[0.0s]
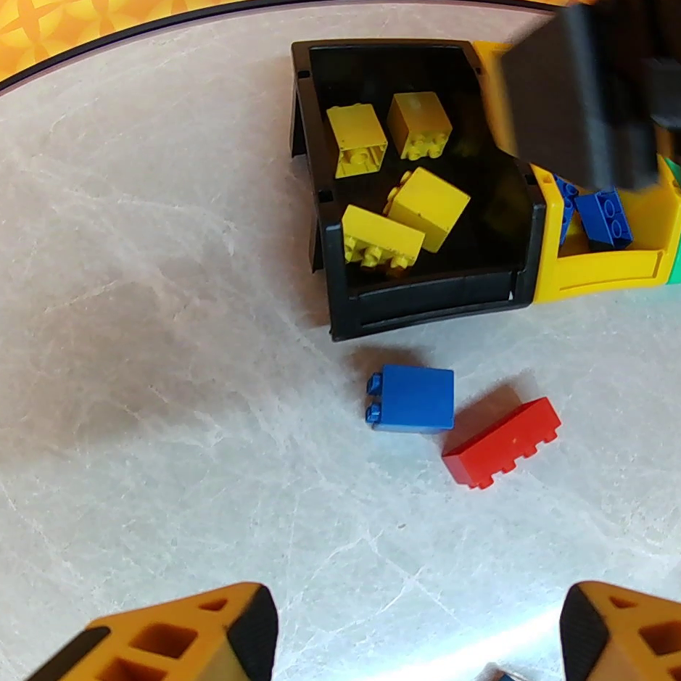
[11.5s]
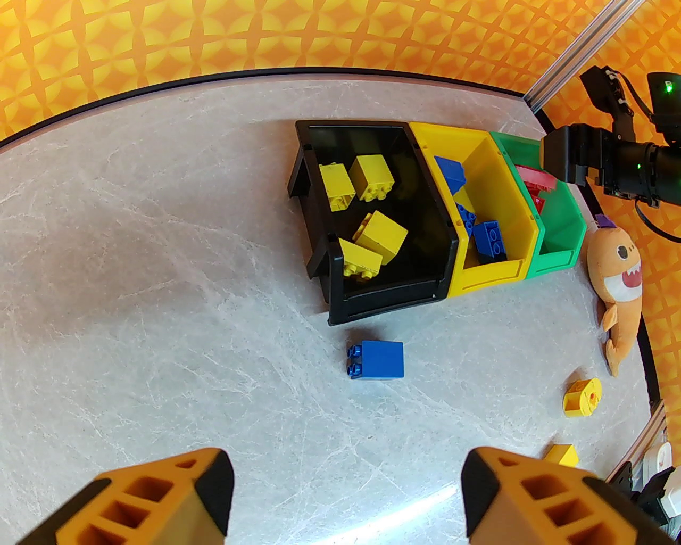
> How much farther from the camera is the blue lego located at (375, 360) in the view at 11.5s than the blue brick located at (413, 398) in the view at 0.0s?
1.8 inches
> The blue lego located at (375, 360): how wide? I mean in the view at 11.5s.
1.3 inches
